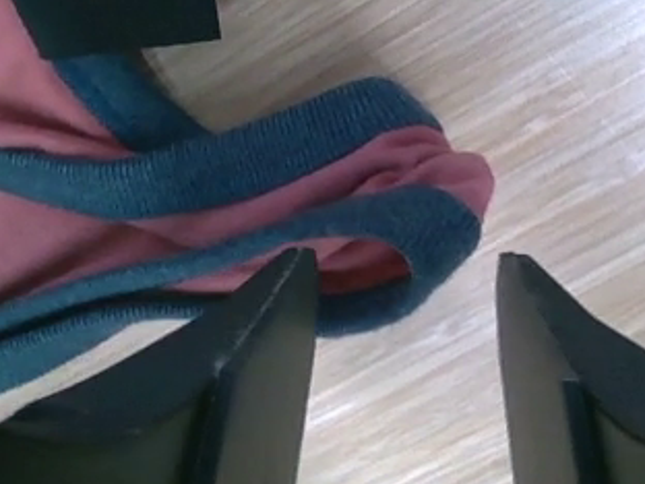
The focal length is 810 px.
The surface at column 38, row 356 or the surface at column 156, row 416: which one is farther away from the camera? The surface at column 38, row 356.
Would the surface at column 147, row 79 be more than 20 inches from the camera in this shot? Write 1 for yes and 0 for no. 0
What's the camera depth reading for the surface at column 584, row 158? 7.5 inches.
